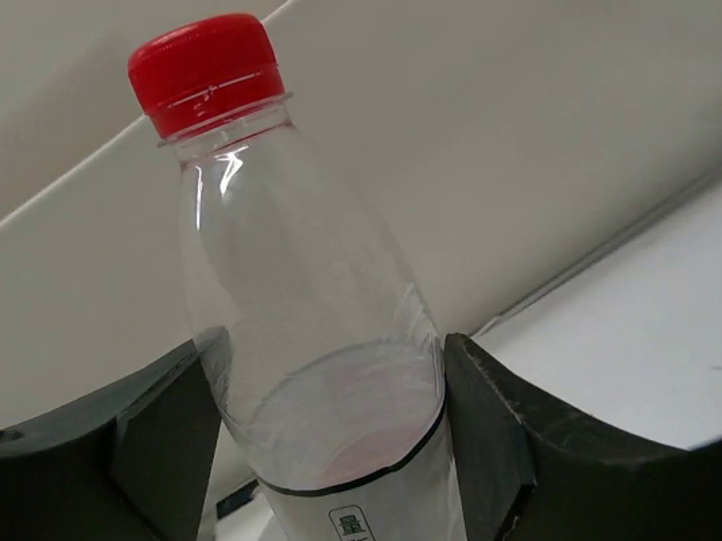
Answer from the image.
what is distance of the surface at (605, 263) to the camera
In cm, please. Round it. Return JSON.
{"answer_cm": 76}
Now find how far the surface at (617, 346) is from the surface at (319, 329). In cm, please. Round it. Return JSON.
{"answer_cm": 66}
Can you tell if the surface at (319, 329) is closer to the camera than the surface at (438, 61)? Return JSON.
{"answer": true}
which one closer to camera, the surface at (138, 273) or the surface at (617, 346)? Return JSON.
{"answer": "surface at (138, 273)"}
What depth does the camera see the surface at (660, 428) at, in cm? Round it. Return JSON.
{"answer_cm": 59}
